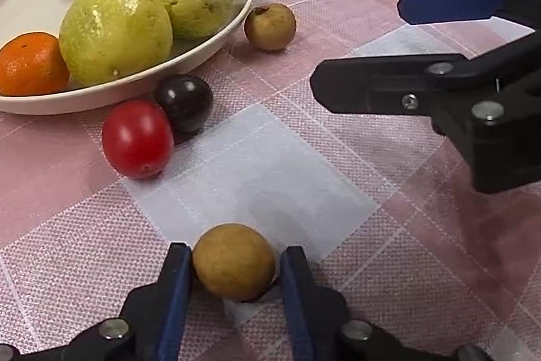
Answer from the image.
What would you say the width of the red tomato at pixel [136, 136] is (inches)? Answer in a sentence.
Width-wise, the red tomato at pixel [136, 136] comes in at 1.1 inches.
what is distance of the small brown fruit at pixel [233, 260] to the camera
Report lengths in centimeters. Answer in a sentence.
The distance between the lens and the small brown fruit at pixel [233, 260] is 10.8 centimeters.
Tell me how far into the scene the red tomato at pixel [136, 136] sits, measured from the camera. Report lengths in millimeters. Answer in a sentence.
Relative to the camera, the red tomato at pixel [136, 136] sits at a depth of 138 millimeters.
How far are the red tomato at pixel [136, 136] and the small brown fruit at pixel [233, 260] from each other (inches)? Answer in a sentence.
The distance of the red tomato at pixel [136, 136] from the small brown fruit at pixel [233, 260] is about 2.4 inches.
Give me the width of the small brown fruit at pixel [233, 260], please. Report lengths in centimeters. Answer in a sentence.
Width-wise, the small brown fruit at pixel [233, 260] comes in at 2.4 centimeters.
